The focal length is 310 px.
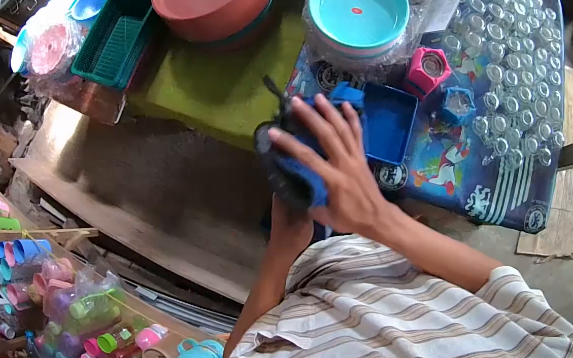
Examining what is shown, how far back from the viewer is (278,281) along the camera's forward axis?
44.7cm

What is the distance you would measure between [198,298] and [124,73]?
39.54 inches

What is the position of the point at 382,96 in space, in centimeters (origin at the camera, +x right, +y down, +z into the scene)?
(30.6, -25.6, 93.7)

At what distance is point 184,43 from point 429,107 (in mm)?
934

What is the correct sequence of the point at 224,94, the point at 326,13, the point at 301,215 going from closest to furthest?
the point at 301,215 → the point at 326,13 → the point at 224,94

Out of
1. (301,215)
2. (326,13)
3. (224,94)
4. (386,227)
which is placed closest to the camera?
(386,227)

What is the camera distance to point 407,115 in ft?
2.926

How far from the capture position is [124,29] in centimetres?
104.8

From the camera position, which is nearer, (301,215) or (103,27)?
(301,215)

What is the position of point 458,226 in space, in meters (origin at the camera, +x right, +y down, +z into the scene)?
(0.768, 0.245, 1.258)

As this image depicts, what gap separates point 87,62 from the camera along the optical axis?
3.332 feet

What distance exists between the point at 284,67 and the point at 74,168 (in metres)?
1.640

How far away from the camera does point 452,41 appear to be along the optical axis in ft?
2.776

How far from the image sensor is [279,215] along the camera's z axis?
1.398 ft

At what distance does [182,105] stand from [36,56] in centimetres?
75.4

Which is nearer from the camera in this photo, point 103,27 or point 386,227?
point 386,227

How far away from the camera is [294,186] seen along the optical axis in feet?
1.069

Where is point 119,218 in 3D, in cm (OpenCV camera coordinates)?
(-94.3, 26.2, 160.3)

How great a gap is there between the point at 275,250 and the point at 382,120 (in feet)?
2.180

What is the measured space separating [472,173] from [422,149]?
7.82 inches

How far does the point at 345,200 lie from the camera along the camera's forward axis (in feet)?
1.153

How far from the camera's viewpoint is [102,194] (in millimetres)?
1732
